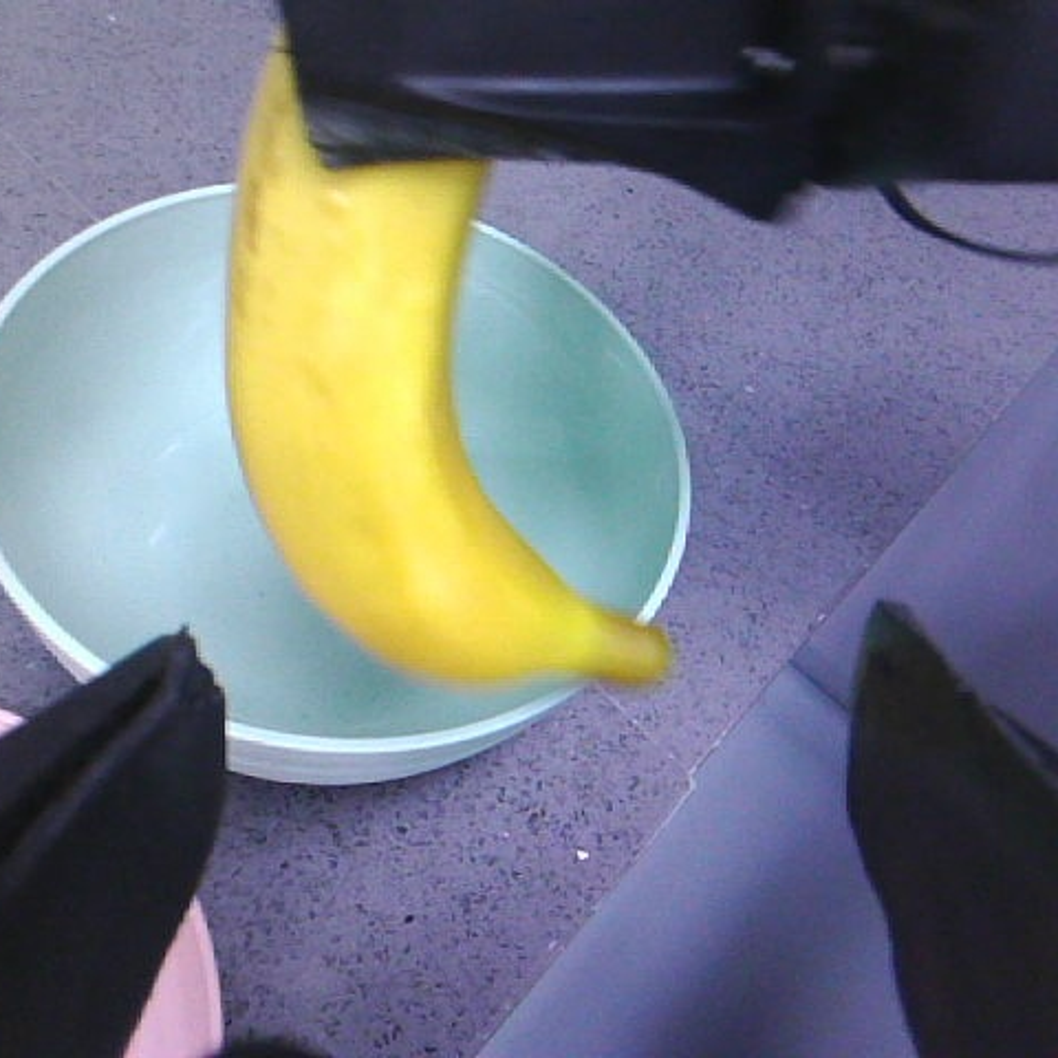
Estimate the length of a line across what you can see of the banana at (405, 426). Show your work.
Real size ≈ 12.3 cm
Edges: (267, 62), (502, 680)
Apparent size = √((502 - 267)² + (680 - 62)²) = 661 px
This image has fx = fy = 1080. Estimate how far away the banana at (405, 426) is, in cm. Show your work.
Depth = focal length · real size / apparent size = 1080 · 12.3 / 661 = 20.1 cm
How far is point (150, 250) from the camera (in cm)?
33.5
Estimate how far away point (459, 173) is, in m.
0.173
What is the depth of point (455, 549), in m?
0.207
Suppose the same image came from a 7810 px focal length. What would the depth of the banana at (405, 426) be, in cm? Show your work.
Depth = focal length · real size / apparent size = 7810 · 12.3 / 661 = 145.3 cm
